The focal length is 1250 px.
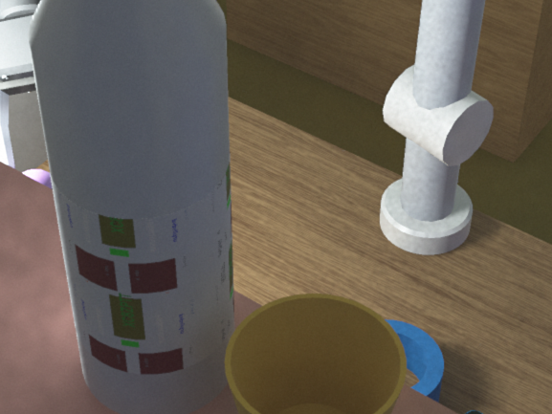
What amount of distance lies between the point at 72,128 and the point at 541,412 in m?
0.82

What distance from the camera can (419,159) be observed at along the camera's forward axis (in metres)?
1.34

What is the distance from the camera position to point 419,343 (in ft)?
4.11

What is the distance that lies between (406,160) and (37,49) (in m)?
0.86

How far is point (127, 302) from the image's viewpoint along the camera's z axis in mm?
625

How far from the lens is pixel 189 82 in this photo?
54.3cm

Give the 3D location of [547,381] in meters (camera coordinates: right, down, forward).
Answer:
(0.279, 0.180, 1.280)

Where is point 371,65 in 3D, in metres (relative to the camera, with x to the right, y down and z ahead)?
(0.211, -0.312, 2.757)

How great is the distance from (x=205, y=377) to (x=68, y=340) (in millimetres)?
97

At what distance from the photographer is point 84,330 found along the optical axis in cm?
66.3

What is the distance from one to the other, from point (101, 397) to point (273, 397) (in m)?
0.10

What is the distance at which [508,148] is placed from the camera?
265.9 centimetres

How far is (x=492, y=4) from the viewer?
2.46m

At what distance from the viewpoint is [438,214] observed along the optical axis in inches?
54.90

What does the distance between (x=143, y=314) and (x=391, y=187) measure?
2.744 ft

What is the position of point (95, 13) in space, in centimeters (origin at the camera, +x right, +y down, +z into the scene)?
(-7.5, -8.0, 52.3)

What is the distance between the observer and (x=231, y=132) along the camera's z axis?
1563 mm
